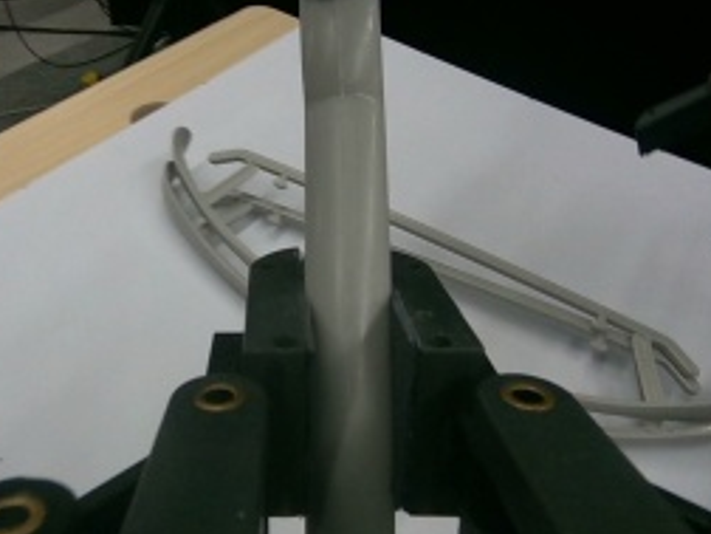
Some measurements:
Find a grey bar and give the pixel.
<345, 269>
